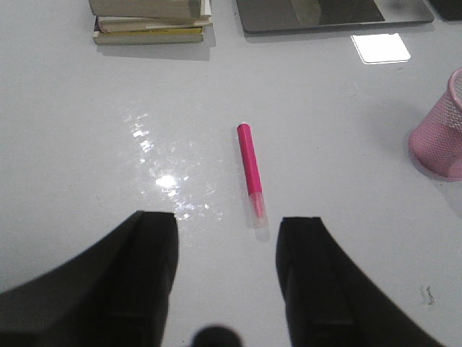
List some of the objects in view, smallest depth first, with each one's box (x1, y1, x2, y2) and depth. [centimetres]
- pink marker: [237, 123, 268, 228], 38.1 cm
- pink mesh pen holder: [409, 69, 462, 181], 38.9 cm
- book: [97, 0, 212, 33], 49.1 cm
- book: [93, 22, 204, 45], 51.1 cm
- white sticky note: [352, 33, 411, 64], 52.8 cm

